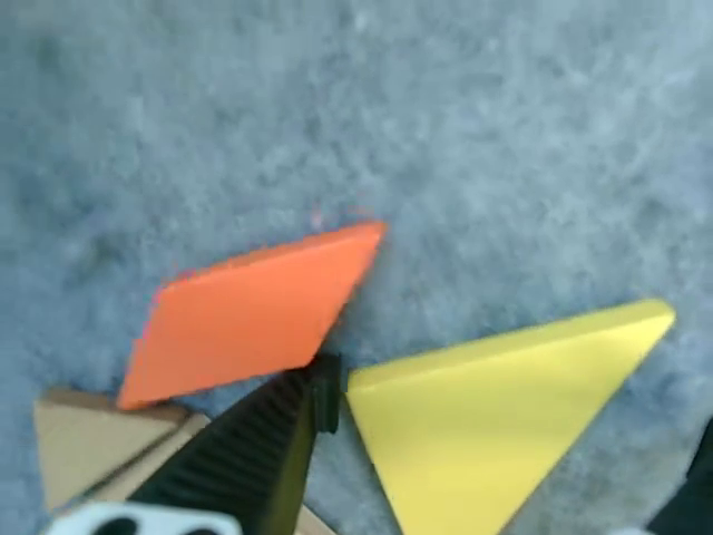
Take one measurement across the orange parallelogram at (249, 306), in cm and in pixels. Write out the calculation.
Physical size ≈ 2.6 cm
Opposite edges: (236, 257), (267, 373)
Size in pixels = √((267 - 236)² + (373 - 257)²) = 120 px
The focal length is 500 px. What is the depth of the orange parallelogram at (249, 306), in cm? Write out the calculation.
Depth = focal length · physical size / size in pixels = 500 · 2.6 / 120 = 10.8 cm
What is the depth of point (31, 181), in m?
0.105
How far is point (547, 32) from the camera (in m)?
0.087
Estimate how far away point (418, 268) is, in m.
0.105
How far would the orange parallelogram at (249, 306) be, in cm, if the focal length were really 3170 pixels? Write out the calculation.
Depth = focal length · physical size / size in pixels = 3170 · 2.6 / 120 = 68.7 cm
